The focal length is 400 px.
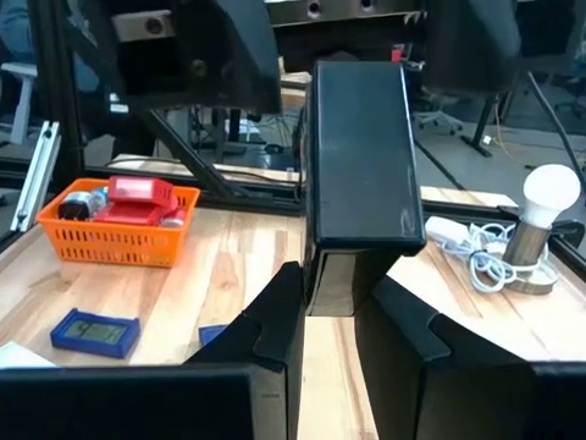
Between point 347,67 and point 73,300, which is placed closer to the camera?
point 347,67

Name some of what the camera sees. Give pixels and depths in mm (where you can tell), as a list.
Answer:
- coiled cord (481, 260)
- orange tray (125, 245): 444 mm

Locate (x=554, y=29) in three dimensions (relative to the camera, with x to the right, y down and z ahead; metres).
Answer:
(0.090, -0.065, 0.134)

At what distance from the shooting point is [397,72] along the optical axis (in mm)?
74

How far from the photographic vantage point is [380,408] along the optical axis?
83 millimetres

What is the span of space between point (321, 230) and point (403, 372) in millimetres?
29

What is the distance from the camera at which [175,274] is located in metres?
0.458

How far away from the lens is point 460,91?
118 millimetres

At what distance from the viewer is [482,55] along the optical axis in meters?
0.105

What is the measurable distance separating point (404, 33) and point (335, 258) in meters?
0.109

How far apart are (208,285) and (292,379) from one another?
0.392 meters

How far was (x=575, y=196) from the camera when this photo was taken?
471 millimetres

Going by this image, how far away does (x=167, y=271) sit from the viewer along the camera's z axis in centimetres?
45.9

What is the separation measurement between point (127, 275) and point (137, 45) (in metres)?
0.356

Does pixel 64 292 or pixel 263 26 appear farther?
pixel 64 292

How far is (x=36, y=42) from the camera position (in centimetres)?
51.2

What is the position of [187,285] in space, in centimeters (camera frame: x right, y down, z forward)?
(-11.6, 7.2, 44.2)
